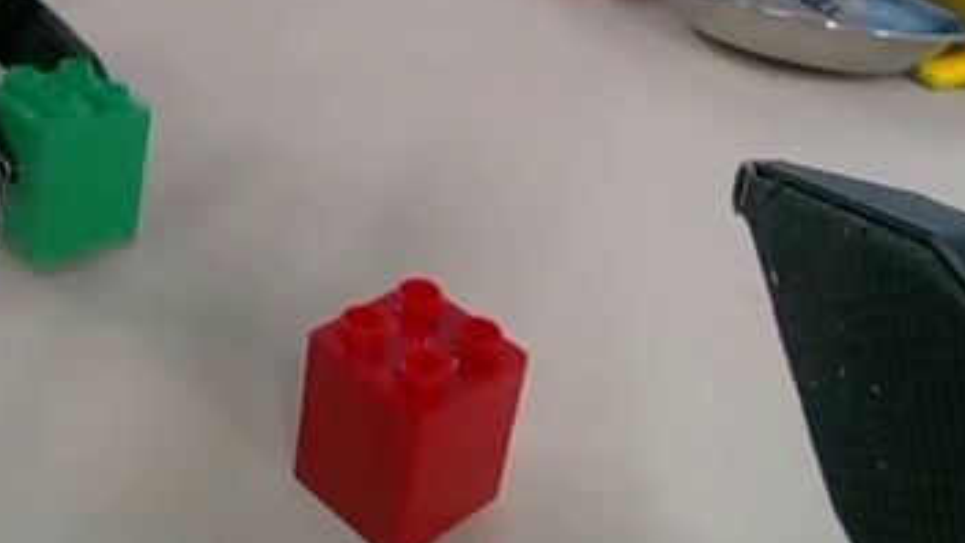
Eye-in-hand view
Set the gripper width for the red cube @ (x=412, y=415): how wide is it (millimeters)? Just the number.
54
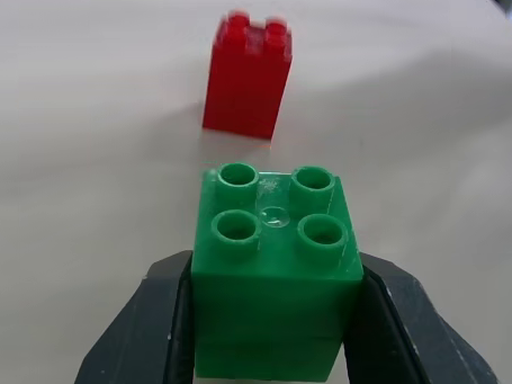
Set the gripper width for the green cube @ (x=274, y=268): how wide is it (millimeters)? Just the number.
32
